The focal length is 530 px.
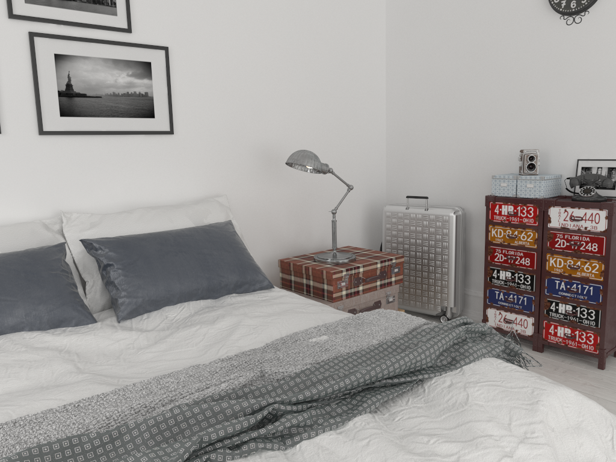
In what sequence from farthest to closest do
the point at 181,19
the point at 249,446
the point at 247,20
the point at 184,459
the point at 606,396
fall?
the point at 247,20 → the point at 181,19 → the point at 606,396 → the point at 249,446 → the point at 184,459

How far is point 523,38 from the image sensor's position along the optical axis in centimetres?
337

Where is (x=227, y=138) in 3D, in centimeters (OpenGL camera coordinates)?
(-50, 58, -334)

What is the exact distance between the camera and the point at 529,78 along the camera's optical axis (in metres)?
3.37

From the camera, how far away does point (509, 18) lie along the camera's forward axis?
3.42 metres

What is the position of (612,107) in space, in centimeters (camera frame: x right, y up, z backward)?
(173, 70, -303)

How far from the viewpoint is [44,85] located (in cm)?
262

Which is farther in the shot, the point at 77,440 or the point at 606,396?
the point at 606,396

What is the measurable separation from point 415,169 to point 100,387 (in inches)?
119

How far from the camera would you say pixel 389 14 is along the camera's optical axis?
413 cm

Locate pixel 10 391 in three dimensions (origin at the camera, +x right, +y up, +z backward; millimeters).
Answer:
(-948, -513, -1699)

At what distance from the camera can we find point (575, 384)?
2.81 m

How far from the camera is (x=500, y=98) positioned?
139 inches

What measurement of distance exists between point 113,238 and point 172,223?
1.20 ft

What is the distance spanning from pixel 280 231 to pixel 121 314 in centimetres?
158

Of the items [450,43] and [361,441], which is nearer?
[361,441]

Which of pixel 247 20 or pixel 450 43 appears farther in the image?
pixel 450 43

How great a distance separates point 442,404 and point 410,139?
9.40 ft

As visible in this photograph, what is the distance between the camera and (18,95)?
101 inches

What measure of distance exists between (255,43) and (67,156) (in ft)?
4.55

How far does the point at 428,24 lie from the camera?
388 centimetres

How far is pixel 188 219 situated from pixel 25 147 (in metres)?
0.86

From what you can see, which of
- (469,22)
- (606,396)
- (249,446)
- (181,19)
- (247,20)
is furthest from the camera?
(469,22)
